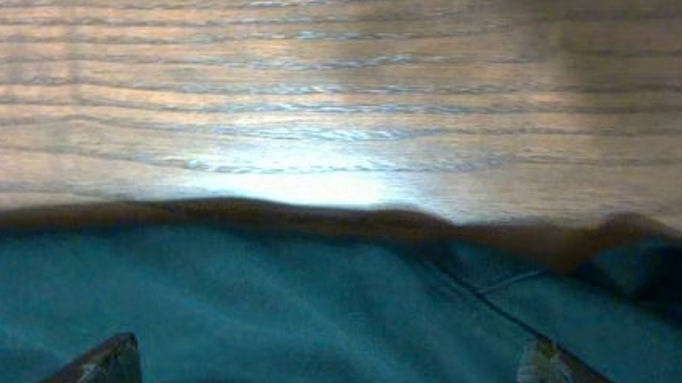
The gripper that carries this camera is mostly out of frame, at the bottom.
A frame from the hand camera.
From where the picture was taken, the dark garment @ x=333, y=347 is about 16.8 cm away.
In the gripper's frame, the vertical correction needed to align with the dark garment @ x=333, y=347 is 4.6 cm down.
